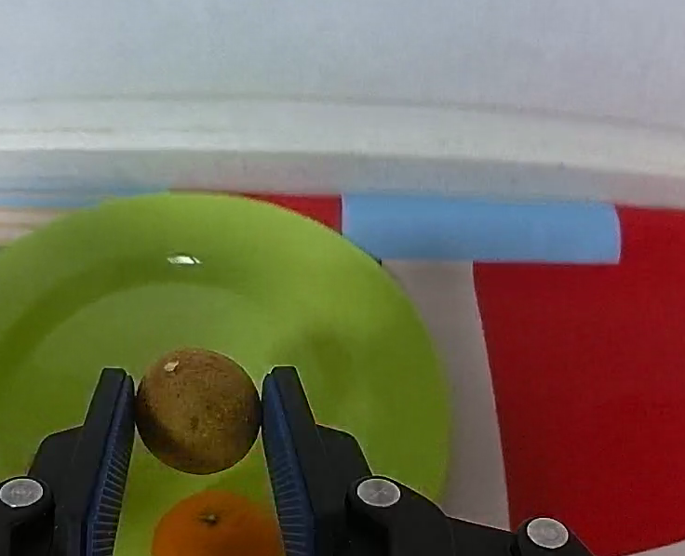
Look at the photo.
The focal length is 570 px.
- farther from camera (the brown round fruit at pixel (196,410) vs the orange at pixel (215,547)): The orange.
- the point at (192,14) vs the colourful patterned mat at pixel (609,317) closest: The point at (192,14).
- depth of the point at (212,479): 8 in.
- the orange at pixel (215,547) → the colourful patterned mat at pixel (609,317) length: 8 in.
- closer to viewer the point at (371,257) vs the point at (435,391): The point at (435,391).
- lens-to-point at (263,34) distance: 9 in.
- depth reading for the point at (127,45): 9 in.
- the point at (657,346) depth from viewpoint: 10 in.
